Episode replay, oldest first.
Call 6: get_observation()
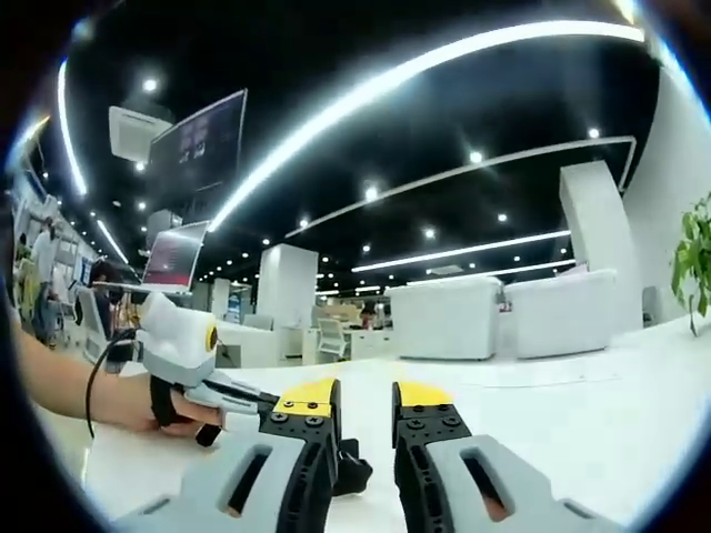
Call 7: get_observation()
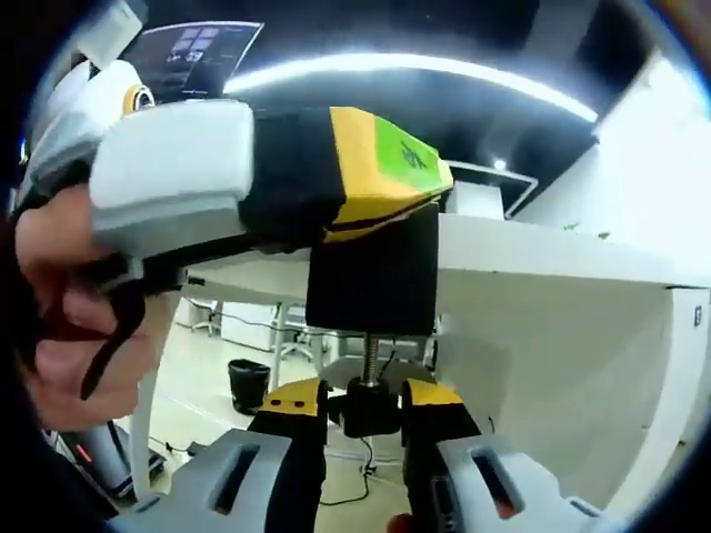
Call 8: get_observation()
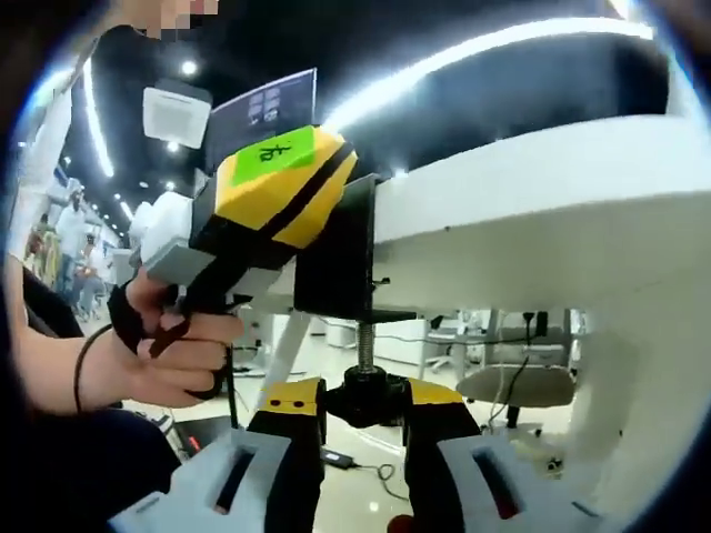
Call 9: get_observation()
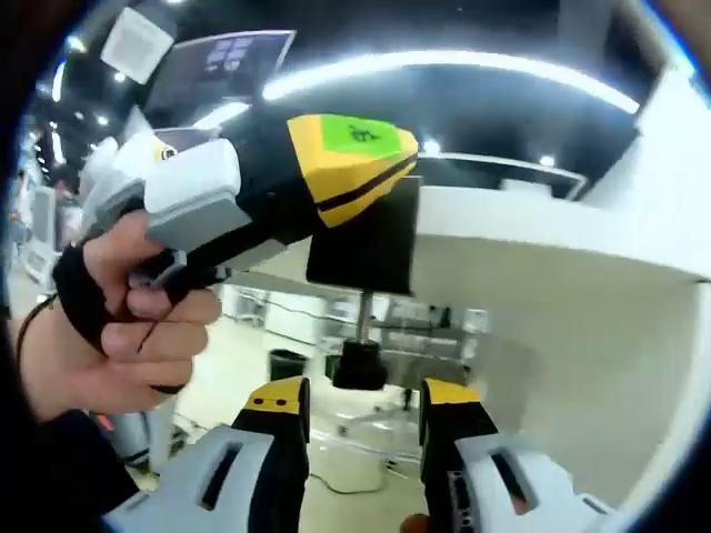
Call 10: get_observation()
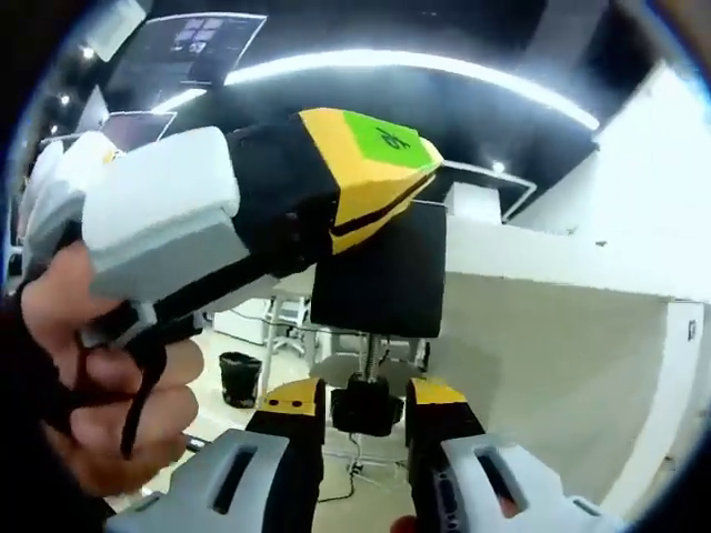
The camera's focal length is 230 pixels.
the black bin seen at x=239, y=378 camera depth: 109 cm
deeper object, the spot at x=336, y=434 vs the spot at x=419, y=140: the spot at x=336, y=434
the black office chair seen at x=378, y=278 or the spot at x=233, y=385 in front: the black office chair seen at x=378, y=278
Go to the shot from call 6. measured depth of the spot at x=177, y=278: 54 cm
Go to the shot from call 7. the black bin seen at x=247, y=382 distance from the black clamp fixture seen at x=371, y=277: 139 cm
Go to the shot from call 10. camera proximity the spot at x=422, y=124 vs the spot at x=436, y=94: the spot at x=436, y=94
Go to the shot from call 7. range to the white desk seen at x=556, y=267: 8 cm
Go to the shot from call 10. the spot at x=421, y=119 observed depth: 244 cm
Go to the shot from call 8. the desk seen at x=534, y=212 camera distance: 5 cm
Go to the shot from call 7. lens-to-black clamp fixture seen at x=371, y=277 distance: 9 cm
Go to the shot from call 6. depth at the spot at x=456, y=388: 40 cm
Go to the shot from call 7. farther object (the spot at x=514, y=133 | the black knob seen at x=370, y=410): the spot at x=514, y=133
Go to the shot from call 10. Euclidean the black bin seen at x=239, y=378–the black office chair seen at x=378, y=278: 140 cm
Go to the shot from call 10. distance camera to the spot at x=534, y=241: 9 cm
